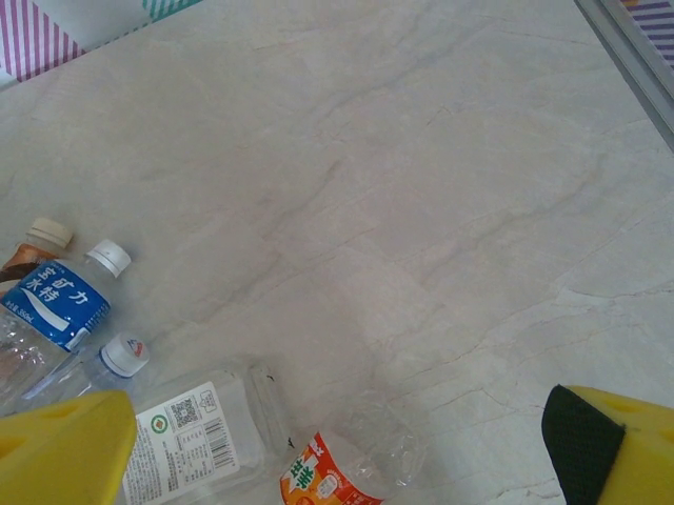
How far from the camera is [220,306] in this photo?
35.0cm

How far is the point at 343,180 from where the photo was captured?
14.04 inches

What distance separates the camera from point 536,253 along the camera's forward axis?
31.0cm

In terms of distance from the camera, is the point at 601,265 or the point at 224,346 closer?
the point at 601,265

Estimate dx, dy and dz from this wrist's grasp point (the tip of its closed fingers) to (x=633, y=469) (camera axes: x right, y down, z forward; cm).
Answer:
(4.7, 0.0, -2.6)

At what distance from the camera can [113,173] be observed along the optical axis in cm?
40.9

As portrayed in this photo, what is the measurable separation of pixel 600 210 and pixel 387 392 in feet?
0.691

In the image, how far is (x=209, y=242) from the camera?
1.206ft

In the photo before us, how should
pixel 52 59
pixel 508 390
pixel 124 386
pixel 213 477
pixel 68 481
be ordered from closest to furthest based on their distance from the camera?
pixel 68 481 → pixel 213 477 → pixel 508 390 → pixel 124 386 → pixel 52 59

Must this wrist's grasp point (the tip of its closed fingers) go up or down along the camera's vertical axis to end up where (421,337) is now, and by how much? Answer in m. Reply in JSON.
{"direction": "down", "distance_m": 0.028}

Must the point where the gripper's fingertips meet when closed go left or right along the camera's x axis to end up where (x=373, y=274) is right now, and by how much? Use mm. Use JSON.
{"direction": "right", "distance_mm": 31}

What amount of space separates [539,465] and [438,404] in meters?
0.074

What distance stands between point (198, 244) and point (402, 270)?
0.181 metres

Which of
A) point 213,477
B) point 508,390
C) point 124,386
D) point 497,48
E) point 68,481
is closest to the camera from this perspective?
point 68,481

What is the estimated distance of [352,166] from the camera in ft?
1.175

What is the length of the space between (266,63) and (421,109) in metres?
0.162

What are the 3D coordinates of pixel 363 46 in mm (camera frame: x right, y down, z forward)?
(30, -195, 387)

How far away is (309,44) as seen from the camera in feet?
1.314

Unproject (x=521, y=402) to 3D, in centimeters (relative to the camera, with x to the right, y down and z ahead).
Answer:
(13.2, 10.4, 28.7)

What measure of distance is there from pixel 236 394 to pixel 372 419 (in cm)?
10.2

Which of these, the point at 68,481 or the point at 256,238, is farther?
the point at 256,238

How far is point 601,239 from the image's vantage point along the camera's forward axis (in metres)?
0.303

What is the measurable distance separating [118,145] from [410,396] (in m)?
0.366

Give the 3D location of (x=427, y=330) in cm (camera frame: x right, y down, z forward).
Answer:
(7.2, 5.8, 31.2)

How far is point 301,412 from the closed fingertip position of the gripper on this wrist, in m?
0.239

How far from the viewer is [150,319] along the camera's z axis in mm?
360

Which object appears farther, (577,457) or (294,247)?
(294,247)
